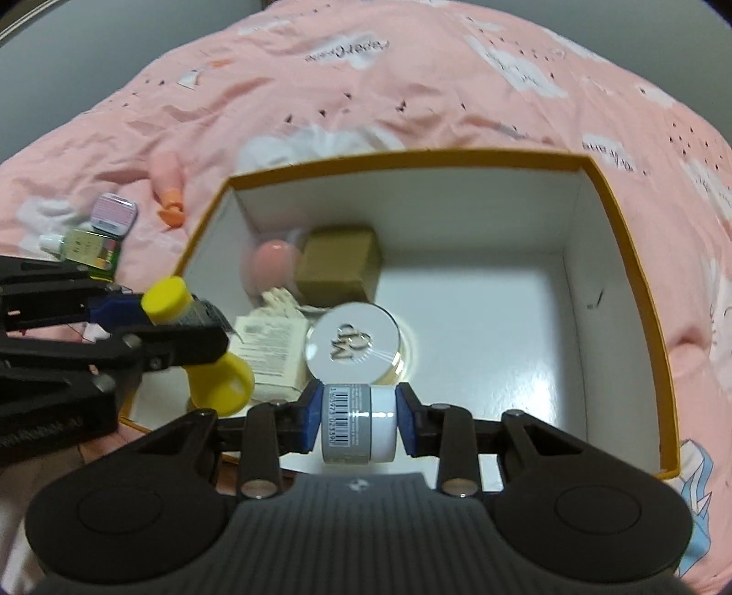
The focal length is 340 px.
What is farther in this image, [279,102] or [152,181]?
[279,102]

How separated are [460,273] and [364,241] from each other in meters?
0.089

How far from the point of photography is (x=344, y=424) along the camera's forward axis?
0.396 ft

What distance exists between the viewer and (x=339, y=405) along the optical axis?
123 millimetres

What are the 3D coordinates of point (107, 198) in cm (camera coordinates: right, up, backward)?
(-30.7, 13.3, -31.9)

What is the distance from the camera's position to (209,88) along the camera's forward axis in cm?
42.2

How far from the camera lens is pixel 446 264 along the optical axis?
30.1 cm

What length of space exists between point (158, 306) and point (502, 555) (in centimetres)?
14.0

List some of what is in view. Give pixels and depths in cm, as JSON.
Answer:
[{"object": "brown carton", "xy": [340, 267], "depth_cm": 27.4}, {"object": "orange-rimmed box", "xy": [632, 256], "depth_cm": 14.7}, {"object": "printed cream packet", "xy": [275, 352], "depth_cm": 26.7}, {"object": "pink bedspread", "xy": [412, 83], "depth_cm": 45.2}, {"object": "round silver-lidded jar", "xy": [354, 343], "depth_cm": 25.7}, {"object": "small grey-and-white jar", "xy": [358, 423], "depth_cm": 12.1}]

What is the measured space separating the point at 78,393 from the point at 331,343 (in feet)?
0.652

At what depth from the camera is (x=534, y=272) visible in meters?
0.278

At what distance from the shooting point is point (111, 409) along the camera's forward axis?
0.263 ft

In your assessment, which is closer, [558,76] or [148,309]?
[148,309]

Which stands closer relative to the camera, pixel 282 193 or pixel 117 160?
pixel 282 193

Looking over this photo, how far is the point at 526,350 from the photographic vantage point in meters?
0.247

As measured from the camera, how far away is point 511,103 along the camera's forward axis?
0.456 meters

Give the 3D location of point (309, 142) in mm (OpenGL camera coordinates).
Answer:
(-60, 196, -372)

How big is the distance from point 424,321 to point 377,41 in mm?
549
